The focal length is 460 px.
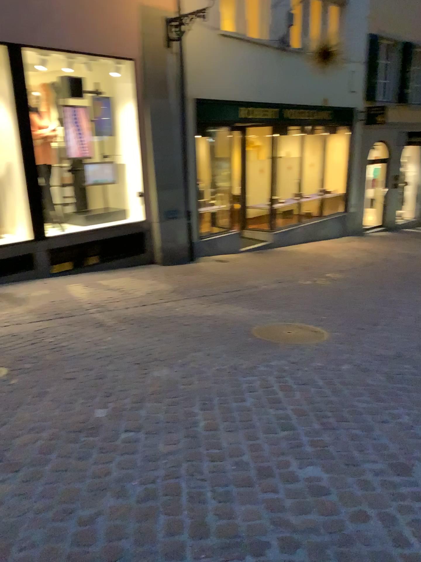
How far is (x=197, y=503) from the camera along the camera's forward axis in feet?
6.22

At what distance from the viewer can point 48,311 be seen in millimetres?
4930

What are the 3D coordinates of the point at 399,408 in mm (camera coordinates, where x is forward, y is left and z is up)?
(2738, -1117, -786)

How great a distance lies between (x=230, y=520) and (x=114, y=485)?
0.53 m

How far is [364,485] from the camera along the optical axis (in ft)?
6.68

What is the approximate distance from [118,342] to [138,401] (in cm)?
119

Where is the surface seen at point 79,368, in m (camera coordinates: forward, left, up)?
(3.31, 0.93, -0.67)

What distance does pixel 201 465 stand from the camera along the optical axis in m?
2.15

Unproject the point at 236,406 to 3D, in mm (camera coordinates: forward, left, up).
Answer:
(2752, -161, -777)

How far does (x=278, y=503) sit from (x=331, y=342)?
223 cm

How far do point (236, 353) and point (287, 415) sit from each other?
1.04 m

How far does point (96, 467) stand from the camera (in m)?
2.12

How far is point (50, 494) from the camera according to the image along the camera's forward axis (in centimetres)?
194

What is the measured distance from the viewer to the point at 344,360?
354 centimetres

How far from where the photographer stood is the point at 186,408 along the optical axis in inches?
107

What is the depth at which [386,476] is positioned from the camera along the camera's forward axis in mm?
2098

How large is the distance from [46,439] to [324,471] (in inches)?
54.2

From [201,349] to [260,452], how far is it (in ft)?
5.01
